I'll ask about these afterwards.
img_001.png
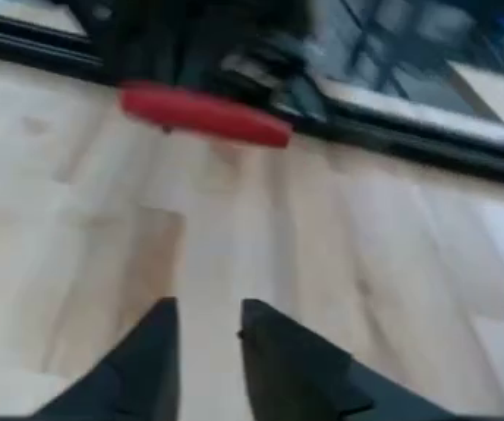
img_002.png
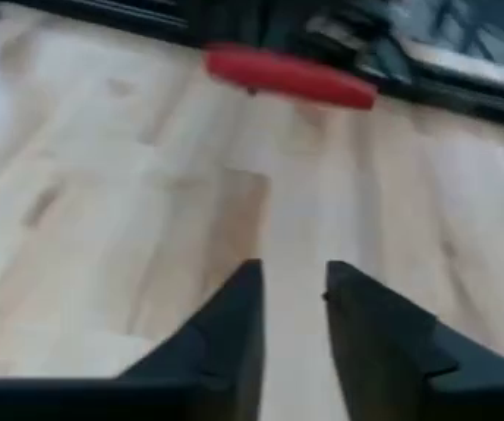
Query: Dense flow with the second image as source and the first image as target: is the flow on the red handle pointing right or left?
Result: Left.
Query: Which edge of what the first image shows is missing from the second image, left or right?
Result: Right.
